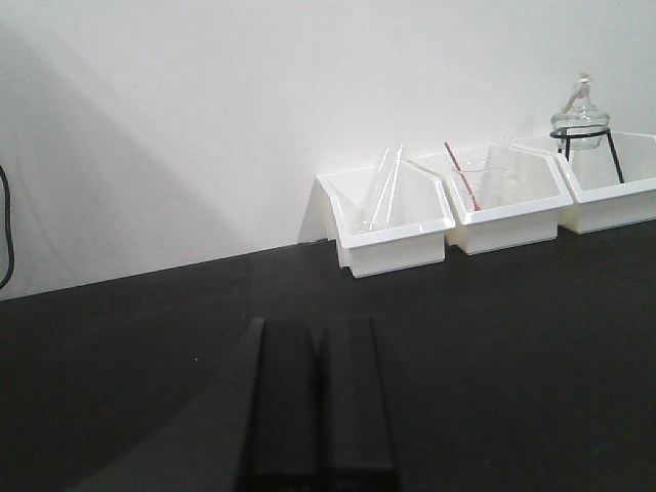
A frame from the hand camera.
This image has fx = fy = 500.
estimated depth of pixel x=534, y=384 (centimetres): 41.7
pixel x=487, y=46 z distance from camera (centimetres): 84.9
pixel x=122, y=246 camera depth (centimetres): 85.9
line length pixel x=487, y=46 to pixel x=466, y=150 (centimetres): 17.3
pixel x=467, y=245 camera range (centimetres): 70.5
